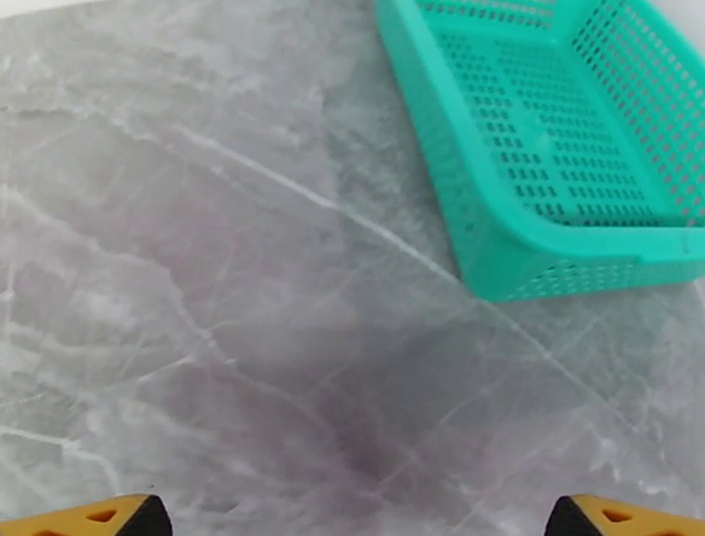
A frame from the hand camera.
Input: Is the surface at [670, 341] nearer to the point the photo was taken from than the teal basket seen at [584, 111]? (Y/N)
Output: Y
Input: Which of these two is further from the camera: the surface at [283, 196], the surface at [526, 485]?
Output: the surface at [283, 196]
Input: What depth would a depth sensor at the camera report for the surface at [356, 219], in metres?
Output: 0.291 metres
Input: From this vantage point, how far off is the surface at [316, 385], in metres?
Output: 0.235 metres
